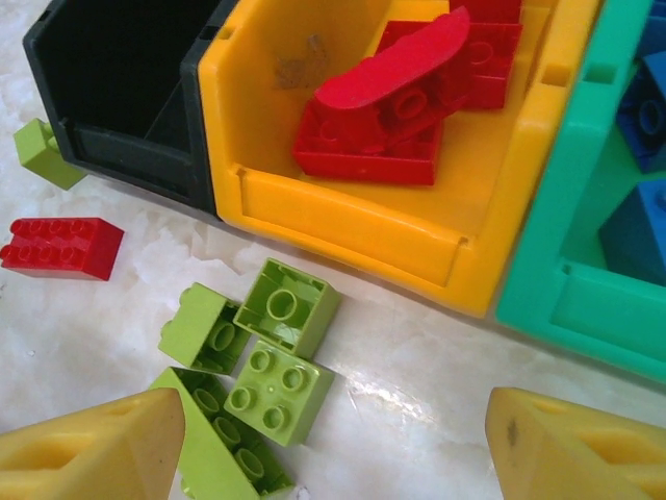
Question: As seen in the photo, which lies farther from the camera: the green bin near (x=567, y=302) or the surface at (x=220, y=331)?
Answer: The surface at (x=220, y=331).

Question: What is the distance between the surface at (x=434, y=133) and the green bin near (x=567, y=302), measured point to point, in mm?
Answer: 90 millimetres

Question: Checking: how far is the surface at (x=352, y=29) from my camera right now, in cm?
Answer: 21.0 centimetres or so.

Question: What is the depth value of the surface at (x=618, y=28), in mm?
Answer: Estimated at 105 millimetres.

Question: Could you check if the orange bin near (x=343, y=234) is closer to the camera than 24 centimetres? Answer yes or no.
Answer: yes

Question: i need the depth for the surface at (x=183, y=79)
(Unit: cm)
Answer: Looks like 15.8 centimetres.

